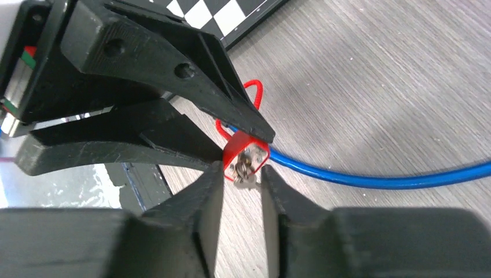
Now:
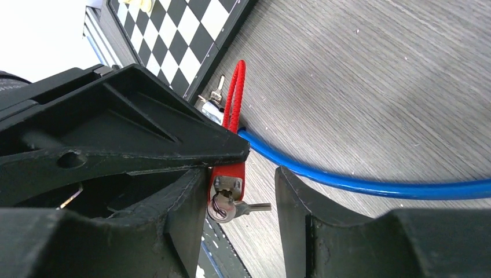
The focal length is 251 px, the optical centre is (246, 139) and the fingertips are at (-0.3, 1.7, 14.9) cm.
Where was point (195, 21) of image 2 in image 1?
[209, 15]
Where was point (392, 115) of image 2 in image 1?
[367, 125]
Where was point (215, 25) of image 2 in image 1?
[228, 23]
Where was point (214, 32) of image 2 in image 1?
[226, 29]
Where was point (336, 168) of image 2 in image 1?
[316, 162]
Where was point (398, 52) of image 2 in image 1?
[377, 80]
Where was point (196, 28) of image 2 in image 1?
[208, 20]
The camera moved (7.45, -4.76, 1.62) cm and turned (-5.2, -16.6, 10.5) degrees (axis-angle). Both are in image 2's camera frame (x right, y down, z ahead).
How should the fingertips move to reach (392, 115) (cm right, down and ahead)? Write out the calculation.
In image 1: (367, 125)
Lens distortion: small
Without the rotation = (367, 125) rotated by (5.2, 16.6, -10.5) degrees = (469, 62)
Disparity in x = 469 − 392 = 77 px
Pixels from centre = 469 − 246 = 223 px
Depth = (focal length × move right − pixels from centre × move ahead) / disparity = (251 × 7.45 − 223 × 1.62) / 77 = (1869.95 − 361.26) / 77 = 1508.69 / 77 = 19.6 cm
Right of the camera = (x − centre x) × depth / focal length = (392 − 246) × 19.6 / 251 = 11.4 cm
Down from the camera = (y − centre y) × depth / focal length = (115 − 139) × 19.6 / 251 = -1.9 cm
Offset = (right, down, depth) − fingertips = (11.4, -1.9, 19.6) − (-0.3, 1.7, 14.9) = (11.7, -3.6, 4.7) cm
Between the fingers? no
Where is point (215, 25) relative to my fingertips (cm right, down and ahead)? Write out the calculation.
In image 1: (228, 23)
Lens distortion: small
Without the rotation = (228, 23) rotated by (5.2, 16.6, -10.5) degrees = (278, -8)
Disparity in x = 278 − 215 = 63 px
Pixels from centre = 278 − 246 = 32 px
Depth = (focal length × move right − pixels from centre × move ahead) / disparity = (251 × 7.45 − 32 × 1.62) / 63 = (1869.95 − 51.84) / 63 = 1818.11 / 63 = 28.9 cm
Right of the camera ≈ -3.7 cm
Down from the camera ≈ -13.2 cm
Offset = (right, down, depth) − fingertips = (-3.7, -13.2, 28.9) − (-0.3, 1.7, 14.9) = (-3.4, -14.9, 14.0) cm
Between the fingers? no
